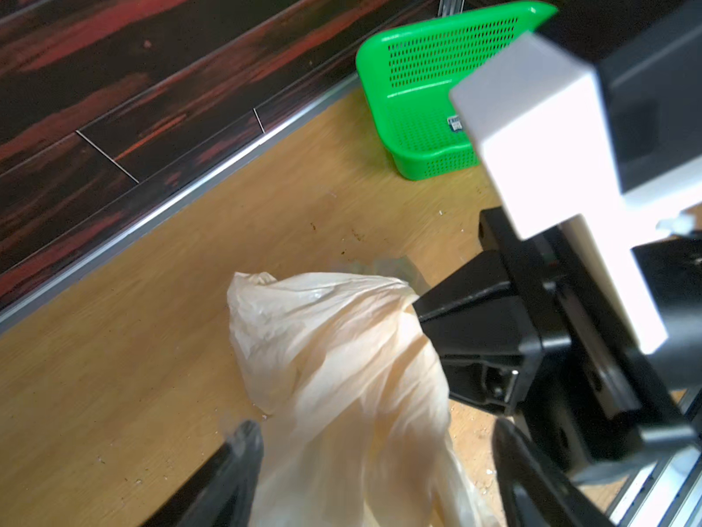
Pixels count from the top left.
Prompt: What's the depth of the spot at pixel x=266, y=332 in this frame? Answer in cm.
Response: The camera is 14.3 centimetres from the spot at pixel x=266, y=332.

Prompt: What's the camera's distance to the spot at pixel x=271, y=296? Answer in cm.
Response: Somewhere near 14.6 centimetres.

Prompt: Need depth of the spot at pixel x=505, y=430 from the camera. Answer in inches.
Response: Roughly 3.3 inches from the viewpoint.

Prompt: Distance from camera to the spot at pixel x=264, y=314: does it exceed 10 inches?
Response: No

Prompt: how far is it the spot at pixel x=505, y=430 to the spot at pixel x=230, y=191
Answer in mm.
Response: Estimated: 534 millimetres.

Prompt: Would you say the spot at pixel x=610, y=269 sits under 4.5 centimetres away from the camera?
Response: No

